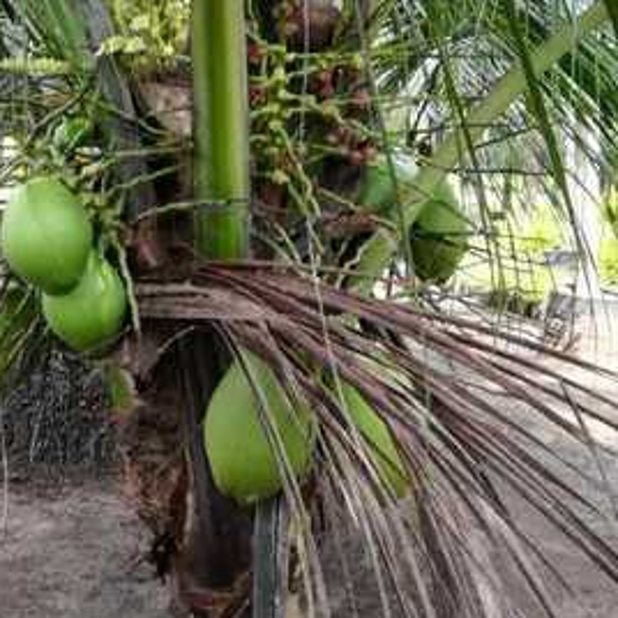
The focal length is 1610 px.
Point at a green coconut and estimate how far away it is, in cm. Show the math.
Pixel: (252, 432)
Edges: (250, 353), (259, 499)
Size in pixels = √((259 - 250)² + (499 - 353)²) = 146 px
True size ≈ 20.0 cm
Depth = focal length × true size / size in pixels = 1610 × 20.0 / 146 = 220.5 cm
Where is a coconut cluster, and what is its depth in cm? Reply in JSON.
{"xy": [49, 291], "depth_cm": 225.3}
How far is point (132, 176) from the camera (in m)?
2.369
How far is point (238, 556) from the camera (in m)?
2.713
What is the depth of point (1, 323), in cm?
258.5
